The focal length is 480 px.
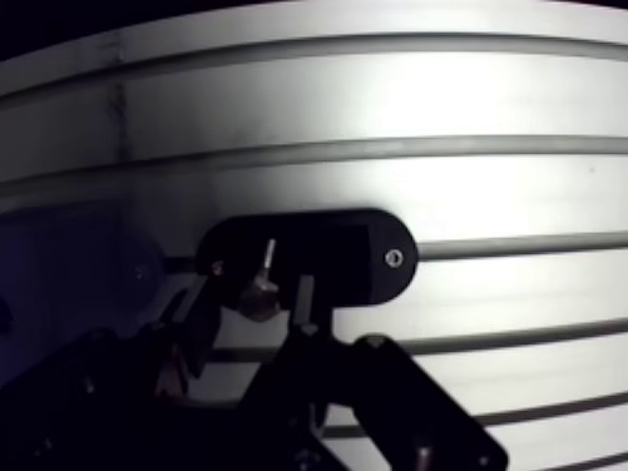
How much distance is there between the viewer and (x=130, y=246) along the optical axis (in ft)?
0.74

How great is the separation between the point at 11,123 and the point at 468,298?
0.27 metres

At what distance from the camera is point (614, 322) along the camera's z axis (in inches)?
9.09

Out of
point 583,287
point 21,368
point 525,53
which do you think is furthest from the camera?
point 583,287

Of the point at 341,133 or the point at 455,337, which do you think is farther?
the point at 455,337

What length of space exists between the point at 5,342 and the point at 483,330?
229 millimetres

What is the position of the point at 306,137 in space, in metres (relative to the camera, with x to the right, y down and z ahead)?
(-0.004, -0.045, 0.218)

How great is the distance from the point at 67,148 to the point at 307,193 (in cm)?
13.1

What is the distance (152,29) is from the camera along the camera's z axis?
212 millimetres

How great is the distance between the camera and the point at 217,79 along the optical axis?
216mm

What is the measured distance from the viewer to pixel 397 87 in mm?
210

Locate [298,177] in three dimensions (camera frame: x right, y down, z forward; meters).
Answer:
(-0.007, -0.027, 0.222)

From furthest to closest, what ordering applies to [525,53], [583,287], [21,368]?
[583,287] → [525,53] → [21,368]

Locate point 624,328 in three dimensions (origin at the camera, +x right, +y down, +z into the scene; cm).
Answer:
(17.7, 5.3, 22.9)

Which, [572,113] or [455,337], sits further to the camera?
[455,337]

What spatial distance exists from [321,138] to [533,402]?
0.18 meters

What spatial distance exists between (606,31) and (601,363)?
0.598 feet

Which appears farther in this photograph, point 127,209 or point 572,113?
point 127,209

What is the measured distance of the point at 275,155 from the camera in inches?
8.93

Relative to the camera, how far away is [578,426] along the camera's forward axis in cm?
23.9

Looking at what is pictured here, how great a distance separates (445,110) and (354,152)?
0.155ft

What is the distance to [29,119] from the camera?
0.23 metres

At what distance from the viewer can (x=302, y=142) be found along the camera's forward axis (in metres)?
0.22
